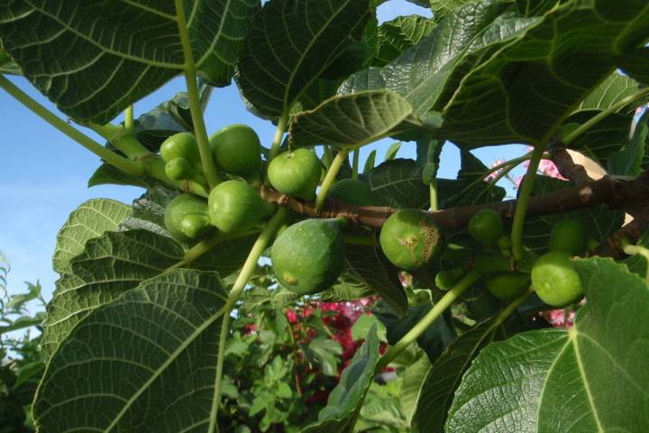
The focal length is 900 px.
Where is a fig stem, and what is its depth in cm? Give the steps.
Pixel: (525, 202)
Edge pixels: (514, 259), (537, 143)
Apparent size = sqrt((537 - 514)**2 + (259 - 143)**2) = 118 px
Physical size ~ 6.8 cm
Distance from the camera = focal length * physical size / apparent size = 900 * 6.8 / 118 = 51.9 cm
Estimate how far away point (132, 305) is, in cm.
50.8
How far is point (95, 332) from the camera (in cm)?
49.7
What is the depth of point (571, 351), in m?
0.479
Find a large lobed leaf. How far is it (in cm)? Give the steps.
Pixel: (353, 120)
Edge pixels: (290, 131), (412, 110)
Apparent size = sqrt((412 - 290)**2 + (131 - 110)**2) = 124 px
Physical size ~ 6.4 cm
Distance from the camera = focal length * physical size / apparent size = 900 * 6.4 / 124 = 46.5 cm
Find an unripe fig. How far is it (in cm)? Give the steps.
Pixel: (309, 255)
Edge pixels: (284, 286), (338, 221)
Apparent size = sqrt((338 - 284)**2 + (286 - 221)**2) = 85 px
Physical size ~ 4.7 cm
Distance from the camera = focal length * physical size / apparent size = 900 * 4.7 / 85 = 49.8 cm
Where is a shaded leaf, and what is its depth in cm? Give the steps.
Pixel: (104, 277)
Edge pixels: (44, 324), (159, 235)
Apparent size = sqrt((159 - 44)**2 + (324 - 235)**2) = 145 px
Physical size ~ 8.9 cm
Distance from the camera = focal length * physical size / apparent size = 900 * 8.9 / 145 = 55.2 cm
